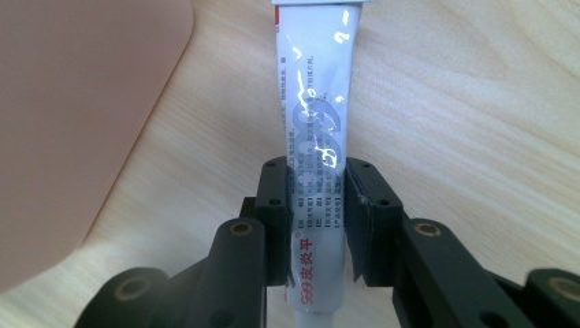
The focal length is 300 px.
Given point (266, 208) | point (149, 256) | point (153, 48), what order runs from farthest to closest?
point (149, 256), point (153, 48), point (266, 208)

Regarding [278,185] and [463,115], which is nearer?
[278,185]

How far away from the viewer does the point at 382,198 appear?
0.08 metres

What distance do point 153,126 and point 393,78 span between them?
10.8cm

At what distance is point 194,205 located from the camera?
13.9cm

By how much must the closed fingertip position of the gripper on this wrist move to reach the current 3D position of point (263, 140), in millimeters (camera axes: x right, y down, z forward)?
(-20, -17, 20)

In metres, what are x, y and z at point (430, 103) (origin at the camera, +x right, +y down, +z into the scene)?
(0.058, -0.025, 0.123)

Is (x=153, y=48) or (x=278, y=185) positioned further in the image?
(x=153, y=48)

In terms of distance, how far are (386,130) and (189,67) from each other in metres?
0.09

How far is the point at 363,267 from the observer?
0.08 metres

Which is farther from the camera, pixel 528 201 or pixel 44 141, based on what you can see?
pixel 528 201

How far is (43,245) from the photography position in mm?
116

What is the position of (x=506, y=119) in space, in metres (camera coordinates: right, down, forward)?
(0.089, -0.018, 0.120)

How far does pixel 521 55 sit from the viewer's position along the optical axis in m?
0.12

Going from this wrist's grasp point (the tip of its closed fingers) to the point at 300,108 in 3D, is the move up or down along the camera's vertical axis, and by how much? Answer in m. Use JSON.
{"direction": "up", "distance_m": 0.023}

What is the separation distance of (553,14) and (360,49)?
0.07 meters

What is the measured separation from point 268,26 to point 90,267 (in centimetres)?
14.6

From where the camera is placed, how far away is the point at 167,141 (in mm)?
137

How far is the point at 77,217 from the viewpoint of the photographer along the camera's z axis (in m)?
0.13

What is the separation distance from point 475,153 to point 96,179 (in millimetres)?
159

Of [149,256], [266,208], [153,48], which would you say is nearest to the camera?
[266,208]

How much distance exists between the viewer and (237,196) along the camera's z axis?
0.447 ft

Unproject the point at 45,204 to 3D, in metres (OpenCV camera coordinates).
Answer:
(-0.086, 0.014, 0.104)

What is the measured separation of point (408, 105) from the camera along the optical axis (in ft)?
0.41

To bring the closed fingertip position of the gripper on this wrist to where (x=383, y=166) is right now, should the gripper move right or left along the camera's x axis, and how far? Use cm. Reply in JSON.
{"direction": "right", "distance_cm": 3.2}

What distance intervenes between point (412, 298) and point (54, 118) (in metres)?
0.11

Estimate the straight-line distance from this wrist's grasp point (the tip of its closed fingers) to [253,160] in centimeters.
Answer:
3.4
